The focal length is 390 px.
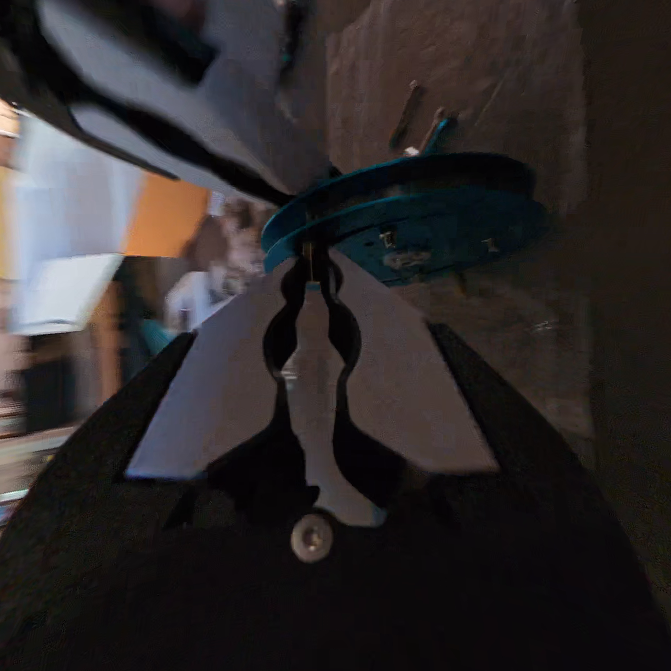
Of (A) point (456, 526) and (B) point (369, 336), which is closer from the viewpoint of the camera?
(A) point (456, 526)

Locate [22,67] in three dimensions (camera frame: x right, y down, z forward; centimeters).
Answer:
(-9.5, -8.2, 10.3)

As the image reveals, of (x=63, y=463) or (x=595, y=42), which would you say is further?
(x=595, y=42)

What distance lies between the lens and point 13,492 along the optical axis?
11.578 feet

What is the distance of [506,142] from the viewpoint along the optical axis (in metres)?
0.190

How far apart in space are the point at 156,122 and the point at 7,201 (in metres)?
1.316

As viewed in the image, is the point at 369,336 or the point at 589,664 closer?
the point at 589,664

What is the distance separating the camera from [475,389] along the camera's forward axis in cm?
8.2

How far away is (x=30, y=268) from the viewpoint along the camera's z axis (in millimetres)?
695

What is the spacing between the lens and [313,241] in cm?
13.6

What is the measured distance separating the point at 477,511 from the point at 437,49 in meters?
0.250

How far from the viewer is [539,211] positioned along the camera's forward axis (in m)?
0.139

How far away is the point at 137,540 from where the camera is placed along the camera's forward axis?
57 millimetres

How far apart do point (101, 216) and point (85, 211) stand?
0.346 feet

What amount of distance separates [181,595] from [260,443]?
2.5 centimetres

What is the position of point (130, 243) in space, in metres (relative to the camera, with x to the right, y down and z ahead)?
(-0.275, -0.127, 0.494)

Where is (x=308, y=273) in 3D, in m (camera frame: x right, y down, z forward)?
(-0.009, -0.022, 0.129)

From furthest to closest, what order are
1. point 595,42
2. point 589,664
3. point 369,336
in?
point 595,42 > point 369,336 > point 589,664

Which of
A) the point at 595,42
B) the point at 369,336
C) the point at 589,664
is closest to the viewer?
the point at 589,664

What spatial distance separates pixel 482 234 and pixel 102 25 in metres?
0.137

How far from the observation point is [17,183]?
71.8cm

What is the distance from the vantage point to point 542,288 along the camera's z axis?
0.186 meters
